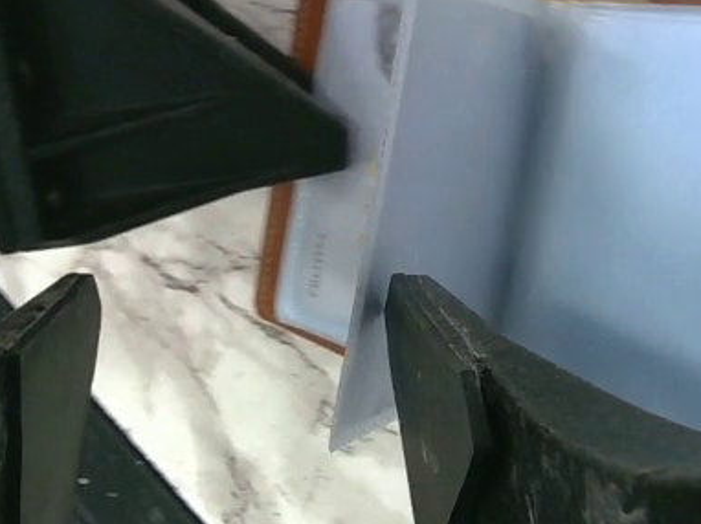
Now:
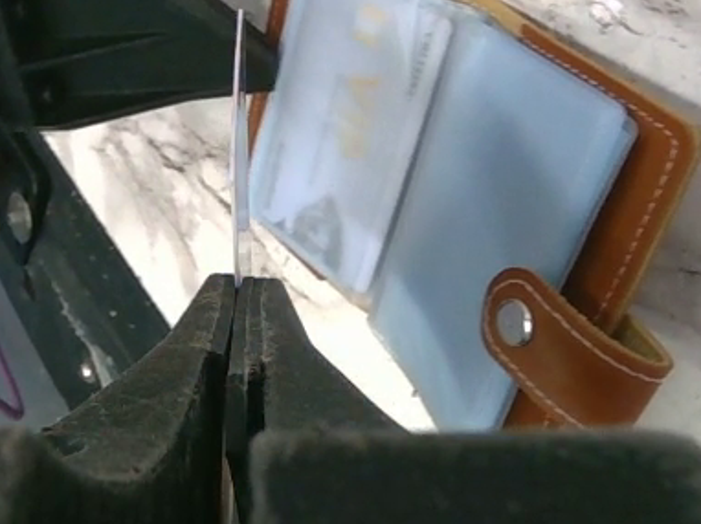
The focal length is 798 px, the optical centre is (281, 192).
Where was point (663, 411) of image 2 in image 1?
out of view
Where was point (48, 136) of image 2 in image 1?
out of view
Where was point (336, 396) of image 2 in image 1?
on the gripper
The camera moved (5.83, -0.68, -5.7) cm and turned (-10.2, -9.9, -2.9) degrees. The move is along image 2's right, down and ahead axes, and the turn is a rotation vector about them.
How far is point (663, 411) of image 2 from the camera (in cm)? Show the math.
In image 1: out of view, so can't triangulate
Depth by eye ≈ 18.3 cm
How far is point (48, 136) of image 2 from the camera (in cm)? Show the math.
In image 1: out of view, so can't triangulate
Depth by eye ≈ 43.5 cm
